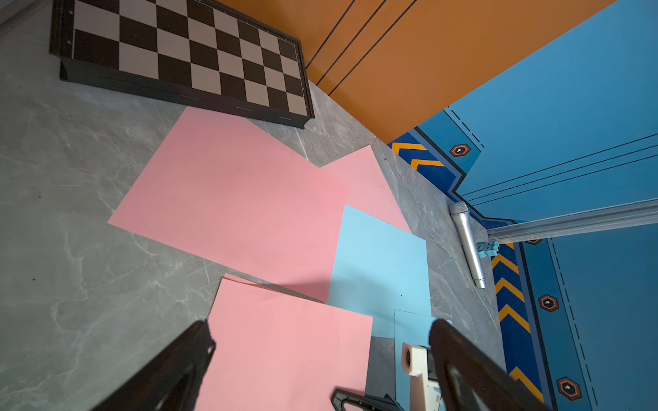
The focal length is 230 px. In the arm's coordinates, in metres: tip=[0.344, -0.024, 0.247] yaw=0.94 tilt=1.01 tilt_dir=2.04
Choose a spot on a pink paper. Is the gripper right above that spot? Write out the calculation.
Pink paper: pixel (227, 196)
Spot straight below the gripper: (205, 312)
Error right in the image: about 0.002 m
Error up in the image: about 0.139 m
Image right, in the arm's axes = (cos(yaw), sin(yaw)) = (cos(0.94), sin(0.94)) = (0.590, 0.808)
Image up, in the arm's axes = (-sin(yaw), cos(yaw)) = (-0.808, 0.590)
Move = error right * image right + error up * image up = 0.002 * (0.590, 0.808) + 0.139 * (-0.808, 0.590) = (-0.111, 0.084) m
Goal = tip + move = (0.344, -0.024) + (-0.111, 0.084) = (0.233, 0.060) m
Distance to move = sqrt((-0.111)^2 + 0.084^2) = 0.139 m
Lined up (within 0.02 m)? 0.139 >= 0.02, so no
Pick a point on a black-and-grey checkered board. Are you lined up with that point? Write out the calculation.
Black-and-grey checkered board: pixel (179, 41)
Spot straight below the gripper: (205, 312)
Error right in the image: about -0.094 m
Error up in the image: about 0.305 m
Image right, in the arm's axes = (cos(yaw), sin(yaw)) = (cos(0.94), sin(0.94)) = (0.590, 0.808)
Image up, in the arm's axes = (-sin(yaw), cos(yaw)) = (-0.808, 0.590)
Move = error right * image right + error up * image up = -0.094 * (0.590, 0.808) + 0.305 * (-0.808, 0.590) = (-0.302, 0.104) m
Goal = tip + move = (0.344, -0.024) + (-0.302, 0.104) = (0.042, 0.080) m
Distance to move = sqrt((-0.302)^2 + 0.104^2) = 0.319 m
Lined up (within 0.02 m)? 0.319 >= 0.02, so no
